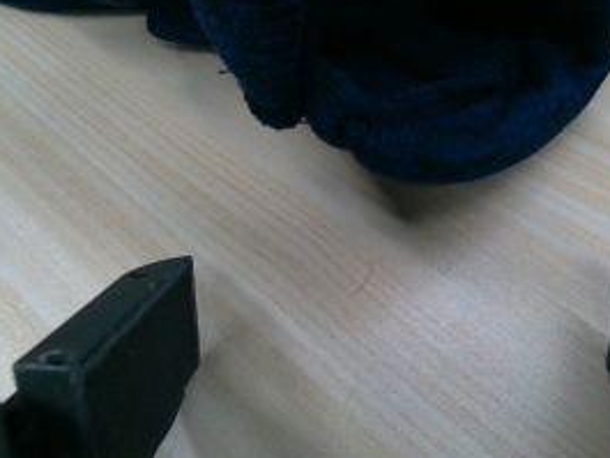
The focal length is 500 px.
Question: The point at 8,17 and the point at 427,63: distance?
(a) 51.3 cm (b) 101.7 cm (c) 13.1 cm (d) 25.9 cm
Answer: c

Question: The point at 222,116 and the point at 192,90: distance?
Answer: 1.3 cm

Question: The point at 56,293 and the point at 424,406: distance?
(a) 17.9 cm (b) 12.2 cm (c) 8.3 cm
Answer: c

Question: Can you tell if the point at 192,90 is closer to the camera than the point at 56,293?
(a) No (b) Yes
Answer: a

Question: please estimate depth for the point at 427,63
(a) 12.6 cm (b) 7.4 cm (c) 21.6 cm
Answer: a

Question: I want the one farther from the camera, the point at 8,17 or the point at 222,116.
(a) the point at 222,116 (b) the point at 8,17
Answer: b

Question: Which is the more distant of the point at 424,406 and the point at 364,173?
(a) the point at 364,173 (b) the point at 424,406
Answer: a

